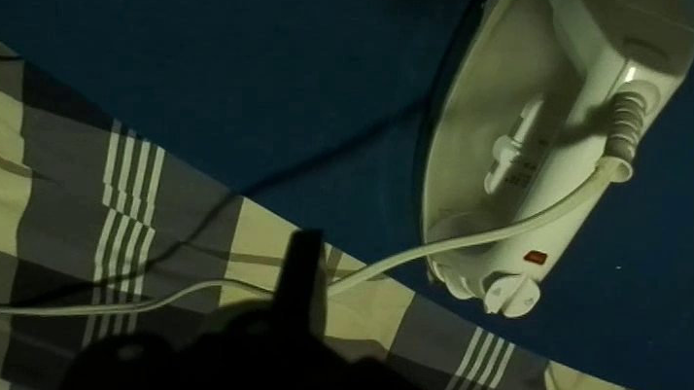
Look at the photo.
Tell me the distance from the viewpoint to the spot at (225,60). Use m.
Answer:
It's about 0.449 meters away.
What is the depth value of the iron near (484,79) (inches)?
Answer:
Its depth is about 15.4 inches.
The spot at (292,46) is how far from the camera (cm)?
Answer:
About 43.9 centimeters.
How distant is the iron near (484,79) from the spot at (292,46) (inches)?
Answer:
They're about 4.9 inches apart.
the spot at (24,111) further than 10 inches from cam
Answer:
Yes.
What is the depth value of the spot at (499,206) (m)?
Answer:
Roughly 0.407 meters from the viewpoint.
